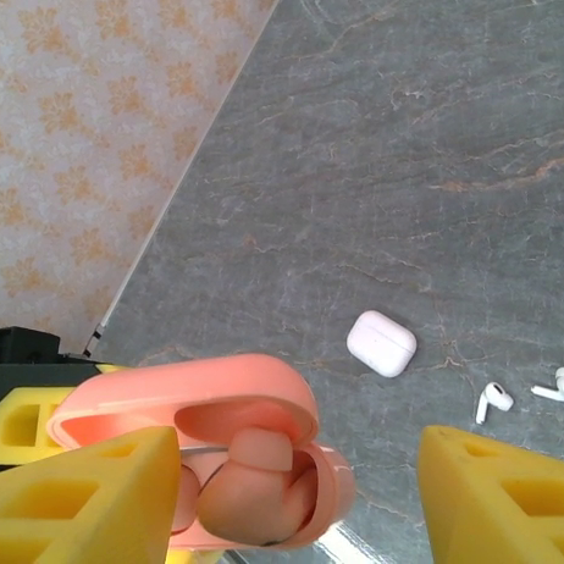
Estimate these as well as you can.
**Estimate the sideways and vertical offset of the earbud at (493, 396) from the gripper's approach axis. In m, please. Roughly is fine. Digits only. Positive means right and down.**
(0.15, 0.17)

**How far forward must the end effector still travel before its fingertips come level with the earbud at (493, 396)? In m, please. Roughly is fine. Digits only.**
0.21

